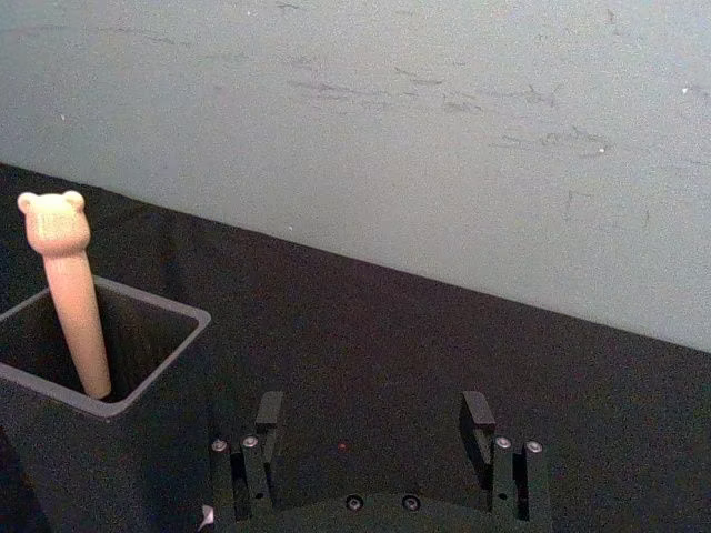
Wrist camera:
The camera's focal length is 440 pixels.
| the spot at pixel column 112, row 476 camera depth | 14.3 centimetres |
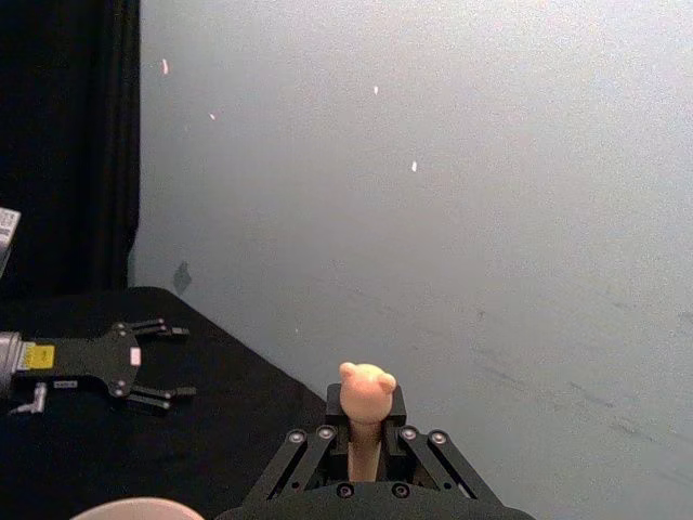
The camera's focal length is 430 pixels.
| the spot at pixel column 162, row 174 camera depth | 88.1 centimetres |
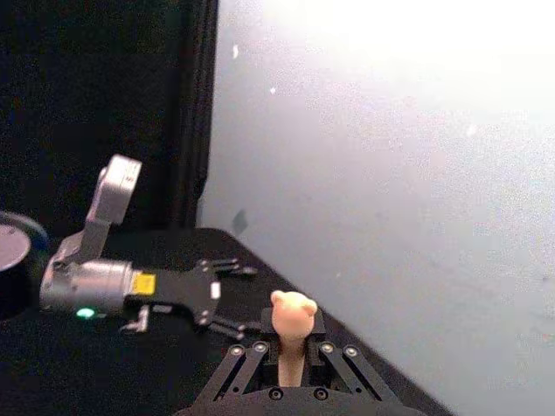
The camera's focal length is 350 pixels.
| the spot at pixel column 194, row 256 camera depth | 74.2 centimetres |
